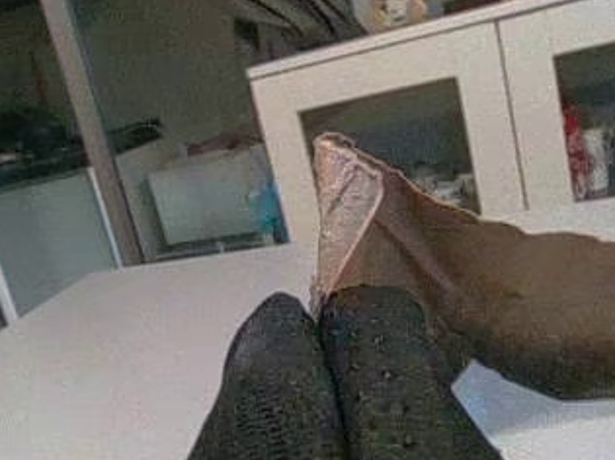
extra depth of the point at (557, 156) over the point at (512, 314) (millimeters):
959
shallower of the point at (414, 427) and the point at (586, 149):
point at (414, 427)
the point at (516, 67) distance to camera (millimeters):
1057
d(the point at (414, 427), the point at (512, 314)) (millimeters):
58
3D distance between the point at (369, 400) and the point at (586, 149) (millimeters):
1116
